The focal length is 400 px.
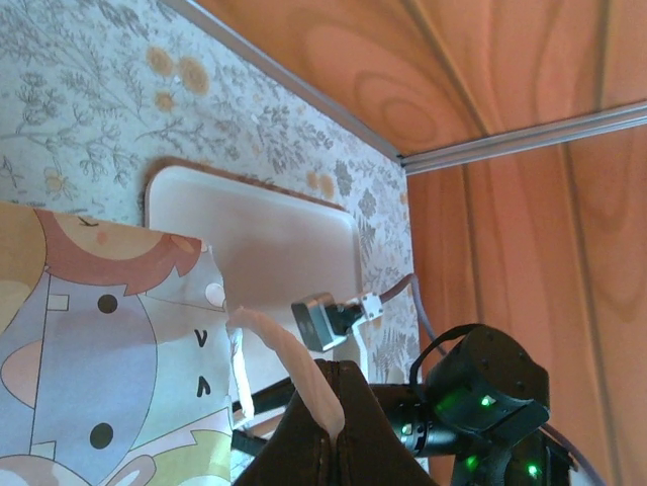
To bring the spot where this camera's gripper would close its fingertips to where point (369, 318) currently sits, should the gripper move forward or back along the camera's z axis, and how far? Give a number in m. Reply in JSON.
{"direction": "forward", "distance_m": 0.199}

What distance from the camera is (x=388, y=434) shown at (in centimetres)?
6.1

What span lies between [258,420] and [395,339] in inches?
15.58

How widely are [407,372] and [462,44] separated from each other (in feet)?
1.921

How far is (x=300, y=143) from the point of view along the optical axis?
1.847ft

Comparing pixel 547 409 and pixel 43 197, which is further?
pixel 43 197

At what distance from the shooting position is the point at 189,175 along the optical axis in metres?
0.380

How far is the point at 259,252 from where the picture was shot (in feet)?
1.498

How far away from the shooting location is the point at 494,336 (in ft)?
0.940

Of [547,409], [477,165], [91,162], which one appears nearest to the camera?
[547,409]

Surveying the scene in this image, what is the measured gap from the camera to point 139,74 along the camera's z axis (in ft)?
1.157

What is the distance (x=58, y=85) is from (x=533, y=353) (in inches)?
33.96

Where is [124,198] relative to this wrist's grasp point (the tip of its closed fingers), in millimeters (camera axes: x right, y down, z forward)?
(-168, -69, 231)

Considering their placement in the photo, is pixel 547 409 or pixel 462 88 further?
pixel 462 88

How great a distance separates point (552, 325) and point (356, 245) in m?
0.447

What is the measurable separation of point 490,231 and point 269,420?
0.640 metres

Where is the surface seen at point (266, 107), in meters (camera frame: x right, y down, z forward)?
(-0.074, -0.171, 0.504)

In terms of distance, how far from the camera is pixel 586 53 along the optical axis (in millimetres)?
580

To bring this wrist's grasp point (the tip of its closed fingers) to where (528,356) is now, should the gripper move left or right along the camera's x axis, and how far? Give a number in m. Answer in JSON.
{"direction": "right", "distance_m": 0.147}

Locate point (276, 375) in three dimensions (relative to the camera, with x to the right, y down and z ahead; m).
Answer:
(-0.055, 0.153, 0.454)

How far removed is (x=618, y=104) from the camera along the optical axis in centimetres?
73.0

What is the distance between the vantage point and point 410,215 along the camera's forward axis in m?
0.957

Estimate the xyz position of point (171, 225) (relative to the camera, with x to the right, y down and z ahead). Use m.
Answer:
(-0.139, -0.015, 0.359)

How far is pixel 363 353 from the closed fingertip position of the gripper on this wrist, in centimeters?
21.3

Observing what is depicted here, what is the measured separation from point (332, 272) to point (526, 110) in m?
0.508

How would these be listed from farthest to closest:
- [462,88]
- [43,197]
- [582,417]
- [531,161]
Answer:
[531,161]
[582,417]
[462,88]
[43,197]
